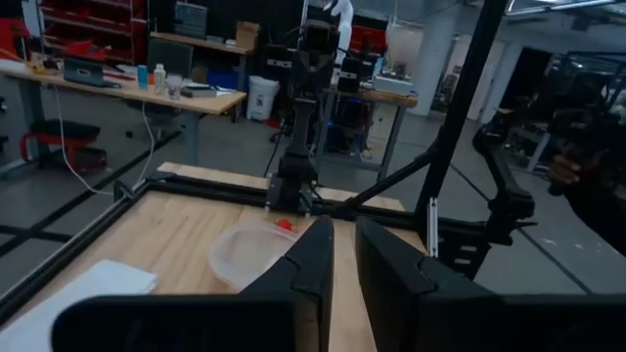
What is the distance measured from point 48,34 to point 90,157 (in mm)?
2774

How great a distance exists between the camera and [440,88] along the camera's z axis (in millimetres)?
5314

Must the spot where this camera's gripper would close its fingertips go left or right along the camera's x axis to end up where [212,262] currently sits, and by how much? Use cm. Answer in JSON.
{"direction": "left", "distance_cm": 20.6}

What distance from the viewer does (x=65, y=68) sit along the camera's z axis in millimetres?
1876

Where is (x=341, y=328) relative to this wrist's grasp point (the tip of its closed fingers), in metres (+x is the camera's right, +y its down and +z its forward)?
(0.034, 0.229, 0.416)

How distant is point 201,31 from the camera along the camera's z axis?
432.3 cm

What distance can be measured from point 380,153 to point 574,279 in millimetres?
2020

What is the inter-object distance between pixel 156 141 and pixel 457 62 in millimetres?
4683

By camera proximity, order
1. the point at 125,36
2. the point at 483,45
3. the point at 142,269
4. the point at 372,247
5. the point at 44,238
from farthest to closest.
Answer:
the point at 125,36 → the point at 44,238 → the point at 483,45 → the point at 142,269 → the point at 372,247

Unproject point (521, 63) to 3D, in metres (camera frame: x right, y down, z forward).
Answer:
(3.268, -1.834, 4.957)

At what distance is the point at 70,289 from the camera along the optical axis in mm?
484

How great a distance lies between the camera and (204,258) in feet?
2.028

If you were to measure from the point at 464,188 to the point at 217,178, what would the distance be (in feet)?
10.948

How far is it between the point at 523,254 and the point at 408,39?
12.312 ft

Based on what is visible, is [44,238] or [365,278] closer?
[365,278]

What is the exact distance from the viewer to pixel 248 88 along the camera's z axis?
4.478 metres

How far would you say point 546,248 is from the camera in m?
2.751

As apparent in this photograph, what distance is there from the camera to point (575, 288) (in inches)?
90.26

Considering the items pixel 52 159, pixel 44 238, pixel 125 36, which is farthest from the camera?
pixel 125 36

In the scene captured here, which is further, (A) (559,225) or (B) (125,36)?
(B) (125,36)

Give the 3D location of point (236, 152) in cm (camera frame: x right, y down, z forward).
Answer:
(-83.7, -28.7, 336.4)

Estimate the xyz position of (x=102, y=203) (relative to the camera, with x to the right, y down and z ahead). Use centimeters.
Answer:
(-144.0, 16.8, 212.5)

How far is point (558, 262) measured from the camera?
2.506 m

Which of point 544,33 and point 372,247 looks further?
point 544,33

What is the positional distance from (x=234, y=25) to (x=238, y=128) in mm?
1507

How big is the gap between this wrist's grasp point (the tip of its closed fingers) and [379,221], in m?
0.781

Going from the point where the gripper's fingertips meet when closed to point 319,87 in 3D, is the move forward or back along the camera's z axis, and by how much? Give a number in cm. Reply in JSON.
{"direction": "forward", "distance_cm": 48.2}
